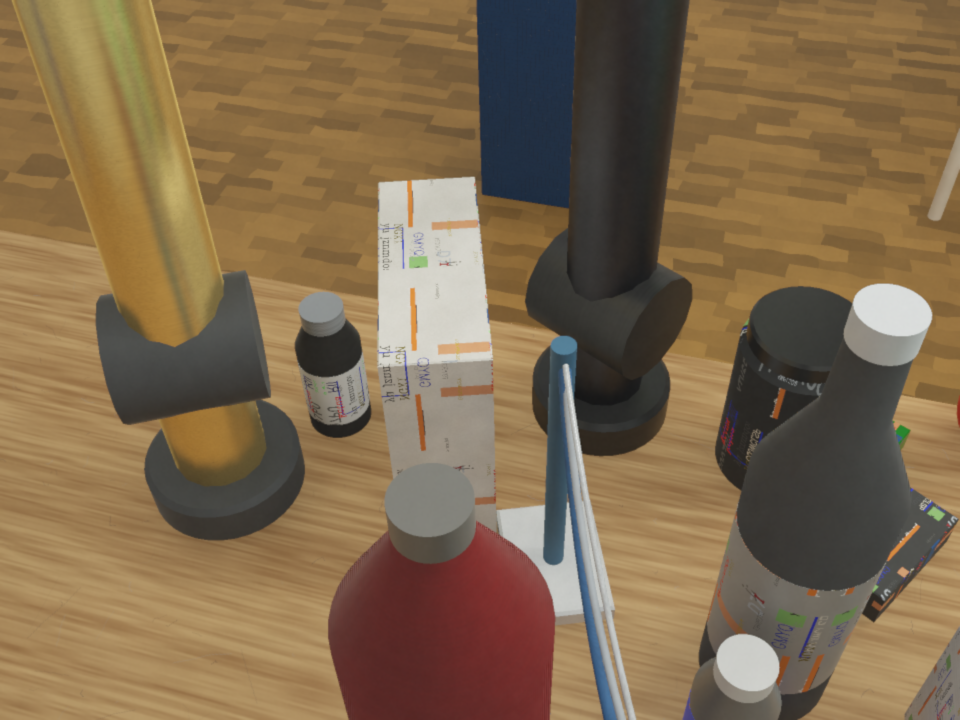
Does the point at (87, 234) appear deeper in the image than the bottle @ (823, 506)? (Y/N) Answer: Y.
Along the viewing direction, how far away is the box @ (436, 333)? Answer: 22.0 in.
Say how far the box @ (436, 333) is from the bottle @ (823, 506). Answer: 8.5 in.
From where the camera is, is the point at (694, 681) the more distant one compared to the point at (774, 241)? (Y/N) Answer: N.
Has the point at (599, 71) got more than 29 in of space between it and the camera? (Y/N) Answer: N.
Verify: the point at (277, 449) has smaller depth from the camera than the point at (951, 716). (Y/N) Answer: N.
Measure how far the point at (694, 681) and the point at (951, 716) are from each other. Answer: 5.0 in.
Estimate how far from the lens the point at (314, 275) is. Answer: 86.1 in.
